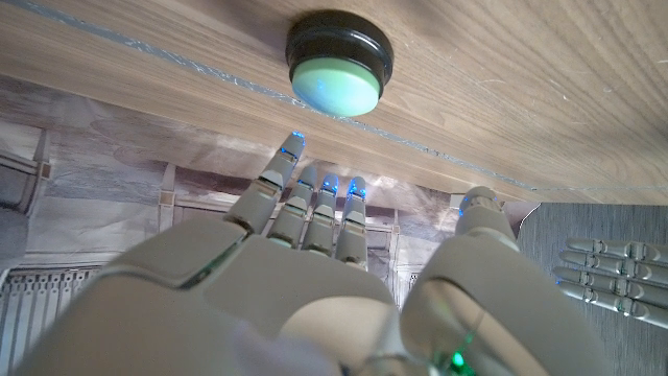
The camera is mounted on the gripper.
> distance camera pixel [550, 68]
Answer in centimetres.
17.1 centimetres.
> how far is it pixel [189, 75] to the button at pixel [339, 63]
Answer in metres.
0.194 metres.
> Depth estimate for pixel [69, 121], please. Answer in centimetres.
38.3 centimetres.
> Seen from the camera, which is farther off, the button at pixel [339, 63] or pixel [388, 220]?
Pixel [388, 220].
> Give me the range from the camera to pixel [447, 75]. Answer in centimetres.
19.4 centimetres.
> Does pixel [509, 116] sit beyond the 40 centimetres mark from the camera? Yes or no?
No.
